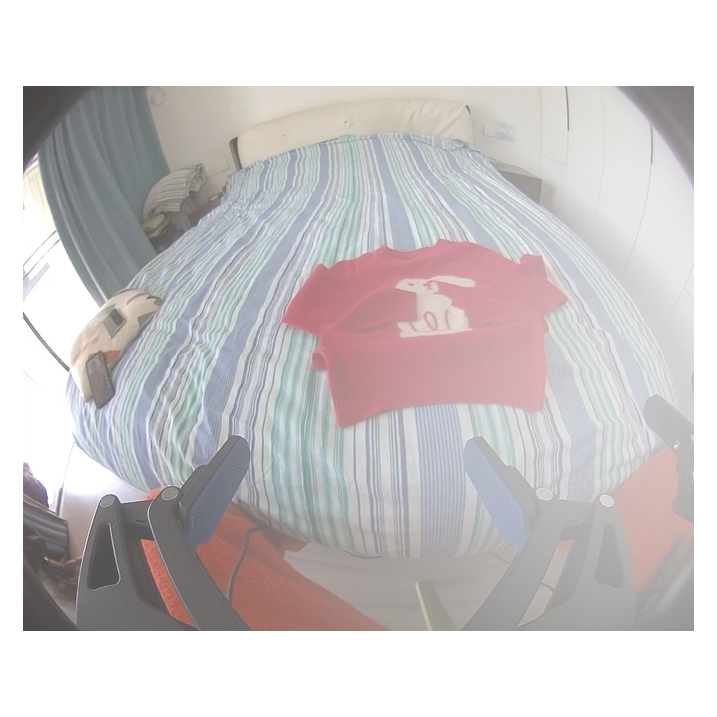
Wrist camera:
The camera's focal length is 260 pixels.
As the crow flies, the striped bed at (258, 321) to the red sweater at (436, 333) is 315 mm.
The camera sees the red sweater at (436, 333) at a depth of 358 mm.
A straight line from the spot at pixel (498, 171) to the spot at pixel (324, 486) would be 1823 mm long.
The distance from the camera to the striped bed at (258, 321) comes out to 454 mm.
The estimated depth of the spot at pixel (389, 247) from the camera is 533 mm.
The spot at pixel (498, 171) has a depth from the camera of 1085 mm.
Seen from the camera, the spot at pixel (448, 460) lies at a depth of 260 mm.
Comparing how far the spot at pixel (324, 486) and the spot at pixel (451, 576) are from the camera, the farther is the spot at pixel (451, 576).
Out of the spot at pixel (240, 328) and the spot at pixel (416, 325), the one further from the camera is the spot at pixel (240, 328).
